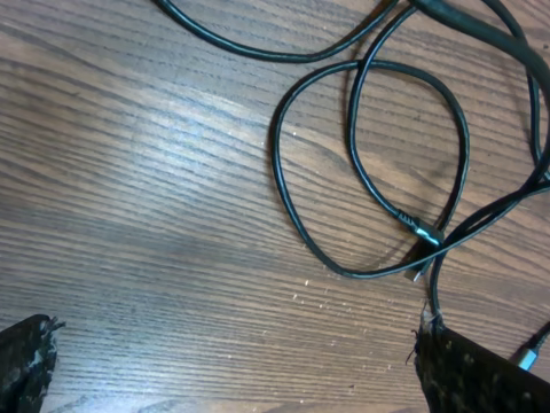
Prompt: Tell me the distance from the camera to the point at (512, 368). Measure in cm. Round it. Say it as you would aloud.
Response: seven centimetres

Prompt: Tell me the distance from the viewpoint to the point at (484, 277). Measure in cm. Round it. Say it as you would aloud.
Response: twenty-nine centimetres

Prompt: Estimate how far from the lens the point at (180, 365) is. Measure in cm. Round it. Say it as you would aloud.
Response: twenty centimetres

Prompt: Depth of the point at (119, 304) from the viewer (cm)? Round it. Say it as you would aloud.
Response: eighteen centimetres

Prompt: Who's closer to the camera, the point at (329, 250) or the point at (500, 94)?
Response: the point at (329, 250)

